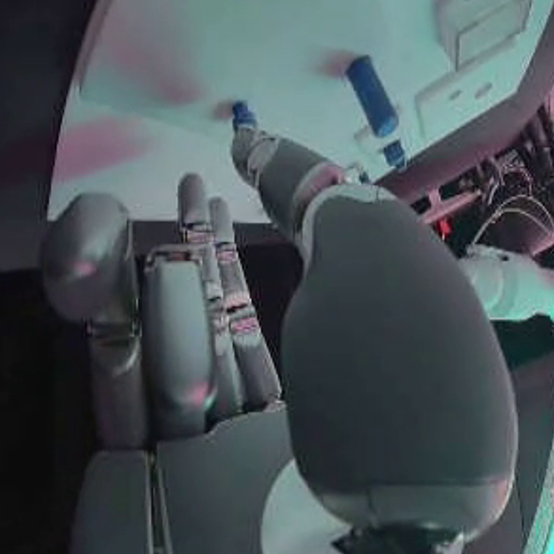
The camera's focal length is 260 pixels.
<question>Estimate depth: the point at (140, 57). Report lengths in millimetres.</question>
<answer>Maybe 80 millimetres.</answer>
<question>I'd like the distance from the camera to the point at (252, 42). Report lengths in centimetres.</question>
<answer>It's 9.8 centimetres away.</answer>
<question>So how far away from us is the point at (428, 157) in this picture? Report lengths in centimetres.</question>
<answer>The depth is 37.3 centimetres.</answer>
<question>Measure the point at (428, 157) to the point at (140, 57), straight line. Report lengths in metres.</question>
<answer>0.442 metres or so.</answer>
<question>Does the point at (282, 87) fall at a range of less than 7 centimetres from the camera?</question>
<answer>no</answer>
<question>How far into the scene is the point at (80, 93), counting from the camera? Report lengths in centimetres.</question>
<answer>I'd say 8.0 centimetres.</answer>
